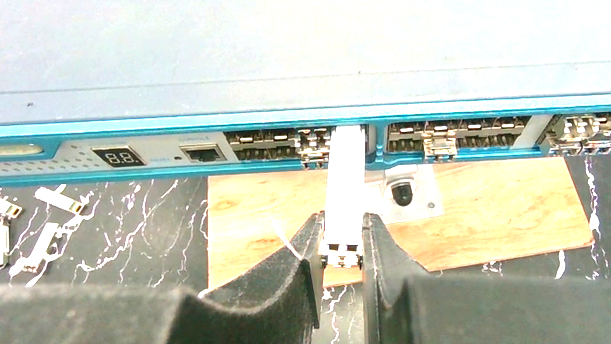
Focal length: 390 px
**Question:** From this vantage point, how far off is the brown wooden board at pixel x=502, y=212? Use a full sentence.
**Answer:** The scene depth at the brown wooden board at pixel x=502, y=212 is 0.457 metres.

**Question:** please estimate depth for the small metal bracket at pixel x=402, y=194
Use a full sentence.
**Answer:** The small metal bracket at pixel x=402, y=194 sits 0.413 metres from the camera.

